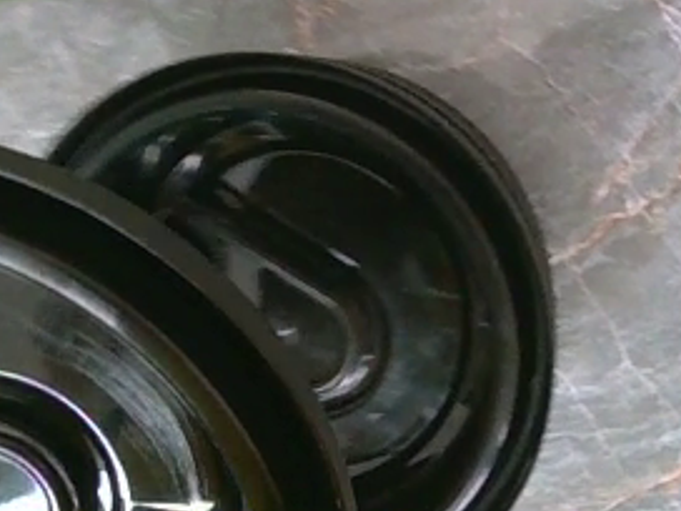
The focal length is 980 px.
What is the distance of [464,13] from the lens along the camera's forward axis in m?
0.19

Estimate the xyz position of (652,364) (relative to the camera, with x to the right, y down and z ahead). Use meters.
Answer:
(0.060, 0.021, 0.193)

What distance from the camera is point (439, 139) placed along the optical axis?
141mm

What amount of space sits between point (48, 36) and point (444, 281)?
0.365 feet

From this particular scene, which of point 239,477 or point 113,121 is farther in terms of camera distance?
point 113,121

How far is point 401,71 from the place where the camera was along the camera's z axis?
0.638ft

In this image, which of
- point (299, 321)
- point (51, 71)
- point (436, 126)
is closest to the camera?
point (436, 126)

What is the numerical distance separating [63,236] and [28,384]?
0.03m

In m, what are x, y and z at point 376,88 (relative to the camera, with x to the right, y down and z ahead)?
(0.005, -0.024, 0.142)

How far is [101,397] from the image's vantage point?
0.333 feet

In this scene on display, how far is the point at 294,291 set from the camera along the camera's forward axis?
6.44 inches

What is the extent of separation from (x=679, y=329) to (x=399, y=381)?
6.1 centimetres

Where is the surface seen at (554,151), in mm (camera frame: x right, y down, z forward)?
(41, -20, 190)

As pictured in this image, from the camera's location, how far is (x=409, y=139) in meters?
0.14

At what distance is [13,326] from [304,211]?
2.82 inches

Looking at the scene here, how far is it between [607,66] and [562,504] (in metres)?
0.09

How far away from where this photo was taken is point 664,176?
18.6 centimetres

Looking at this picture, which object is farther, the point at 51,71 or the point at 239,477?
the point at 51,71

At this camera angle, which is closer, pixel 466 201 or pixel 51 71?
pixel 466 201

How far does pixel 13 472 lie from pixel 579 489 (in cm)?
13.0

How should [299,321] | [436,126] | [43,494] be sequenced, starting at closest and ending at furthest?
1. [43,494]
2. [436,126]
3. [299,321]

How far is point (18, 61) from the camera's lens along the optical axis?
216mm

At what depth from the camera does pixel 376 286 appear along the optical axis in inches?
6.43
